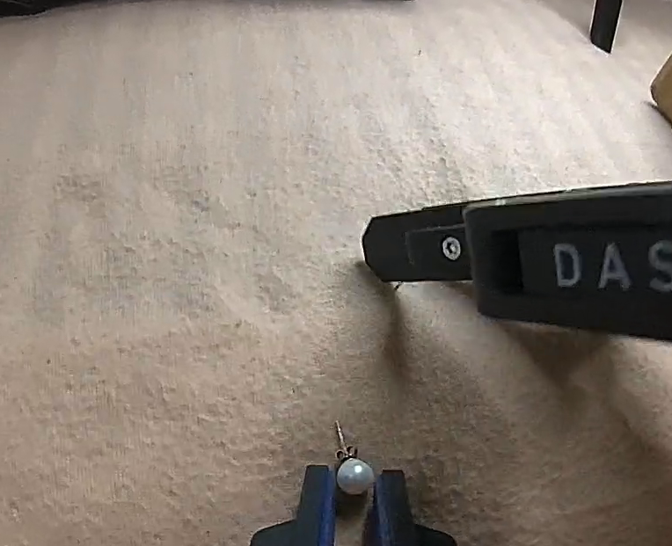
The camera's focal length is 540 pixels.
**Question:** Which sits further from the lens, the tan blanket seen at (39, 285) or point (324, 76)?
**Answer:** point (324, 76)

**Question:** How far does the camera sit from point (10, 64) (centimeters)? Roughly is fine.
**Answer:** 19 centimeters

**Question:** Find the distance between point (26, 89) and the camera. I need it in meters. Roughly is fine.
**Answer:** 0.19 meters

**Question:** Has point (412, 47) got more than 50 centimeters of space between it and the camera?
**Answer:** no

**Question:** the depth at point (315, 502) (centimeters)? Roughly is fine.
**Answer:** 10 centimeters

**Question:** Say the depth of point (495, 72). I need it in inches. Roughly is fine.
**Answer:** 9 inches

